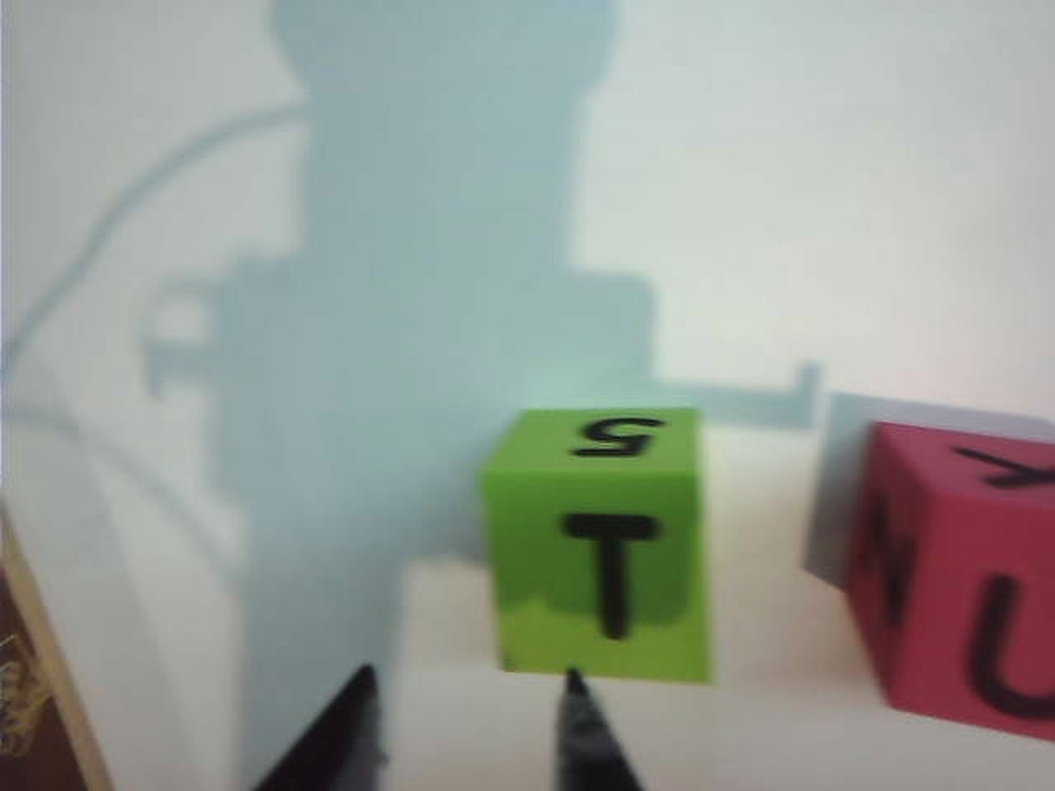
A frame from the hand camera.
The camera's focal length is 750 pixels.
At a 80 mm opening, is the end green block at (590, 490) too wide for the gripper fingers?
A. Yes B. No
B
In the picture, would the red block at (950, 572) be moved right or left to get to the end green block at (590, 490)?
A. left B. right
A
